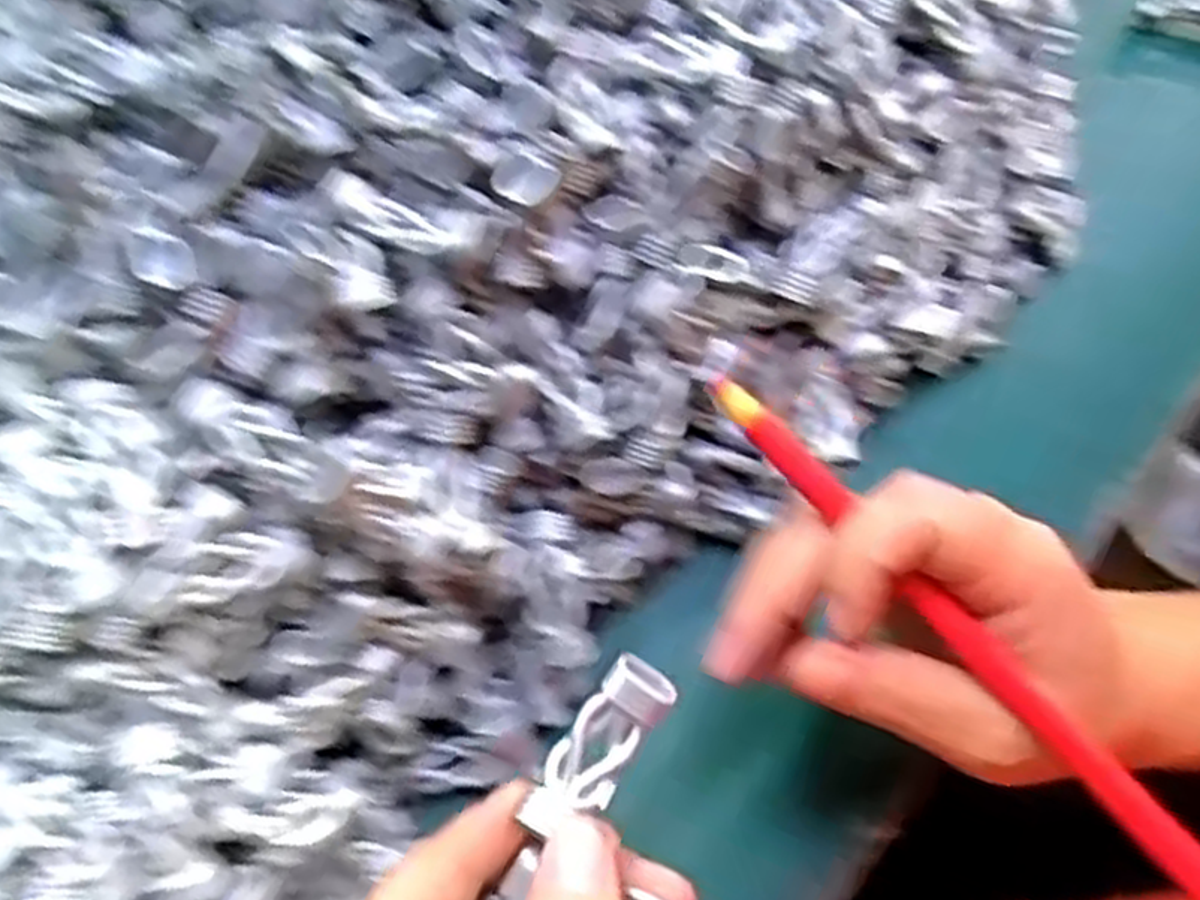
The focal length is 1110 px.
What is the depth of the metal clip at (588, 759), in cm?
24.9
